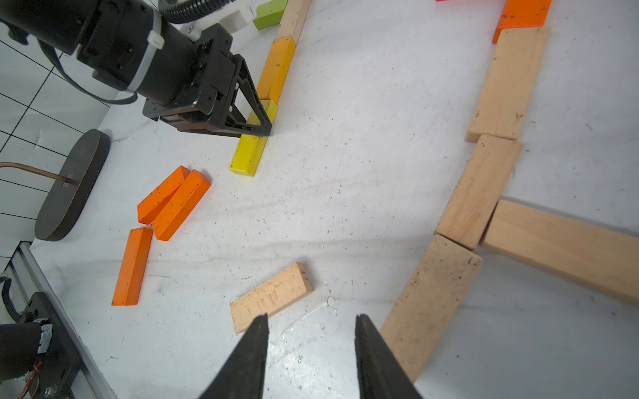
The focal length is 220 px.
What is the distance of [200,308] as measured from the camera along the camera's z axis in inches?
9.07

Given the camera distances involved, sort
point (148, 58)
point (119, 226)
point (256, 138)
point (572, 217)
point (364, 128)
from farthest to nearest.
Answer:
point (119, 226) > point (256, 138) > point (364, 128) > point (148, 58) > point (572, 217)

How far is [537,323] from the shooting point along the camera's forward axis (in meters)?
0.13

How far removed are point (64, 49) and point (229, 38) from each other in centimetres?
10.5

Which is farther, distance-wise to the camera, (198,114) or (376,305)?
(198,114)

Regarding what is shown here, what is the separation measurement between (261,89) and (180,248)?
207 mm

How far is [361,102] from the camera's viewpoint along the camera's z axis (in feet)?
0.76

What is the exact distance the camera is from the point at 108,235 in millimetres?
347

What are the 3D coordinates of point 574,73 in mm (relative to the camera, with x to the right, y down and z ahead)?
(191, -85, 162)

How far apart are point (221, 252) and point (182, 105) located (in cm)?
13.9

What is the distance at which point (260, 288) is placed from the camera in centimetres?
19.5

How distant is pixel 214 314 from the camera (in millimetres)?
222

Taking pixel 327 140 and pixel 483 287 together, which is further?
pixel 327 140

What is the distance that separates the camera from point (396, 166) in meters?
0.19

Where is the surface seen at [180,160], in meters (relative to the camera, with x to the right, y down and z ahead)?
(-0.193, -0.054, 0.331)

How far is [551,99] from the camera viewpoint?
0.16m

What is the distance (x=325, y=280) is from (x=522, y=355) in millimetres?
126
